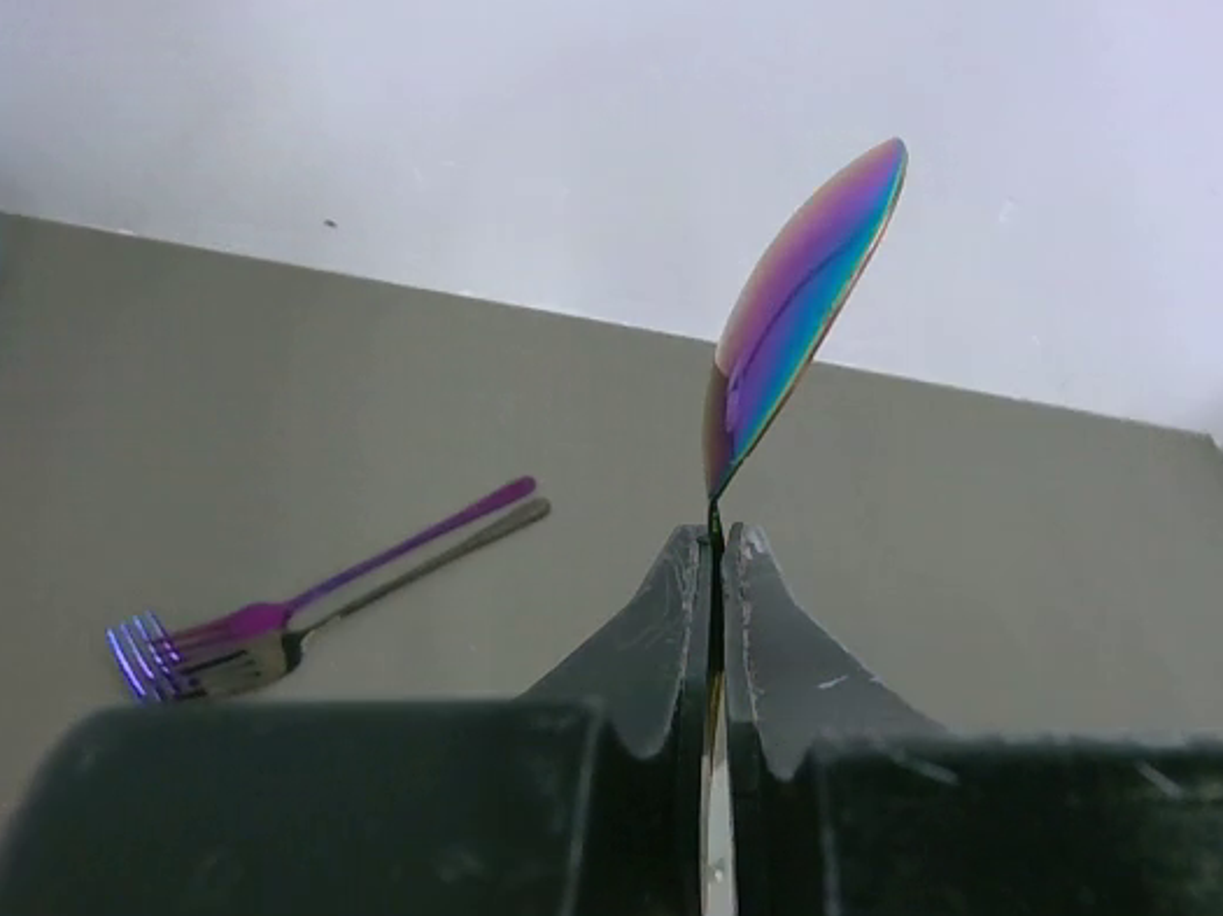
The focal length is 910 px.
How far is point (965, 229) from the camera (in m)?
0.644
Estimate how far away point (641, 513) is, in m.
0.552
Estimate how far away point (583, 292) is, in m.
0.631
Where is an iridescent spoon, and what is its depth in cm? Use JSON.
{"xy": [807, 299], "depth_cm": 12.0}
